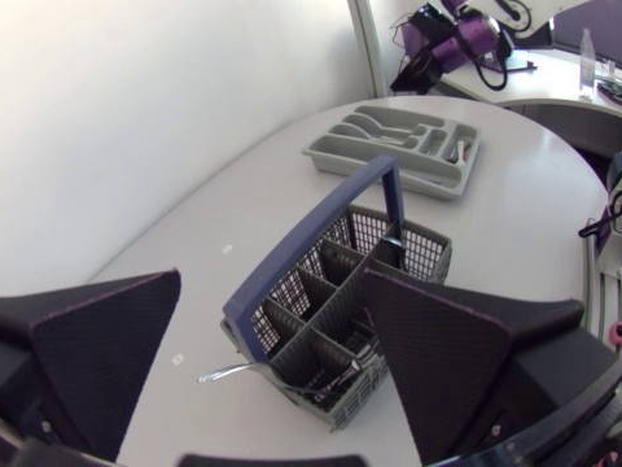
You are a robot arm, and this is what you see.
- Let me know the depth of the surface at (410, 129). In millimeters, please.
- 706 millimeters, roughly.
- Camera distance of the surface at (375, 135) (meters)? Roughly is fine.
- 0.73 meters or so.
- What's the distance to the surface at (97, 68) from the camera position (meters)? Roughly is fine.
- About 0.44 meters from the camera.
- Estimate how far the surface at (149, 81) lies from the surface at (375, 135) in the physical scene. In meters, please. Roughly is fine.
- 0.59 meters
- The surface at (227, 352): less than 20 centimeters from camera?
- No
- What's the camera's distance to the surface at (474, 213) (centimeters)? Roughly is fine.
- The depth is 47 centimeters.
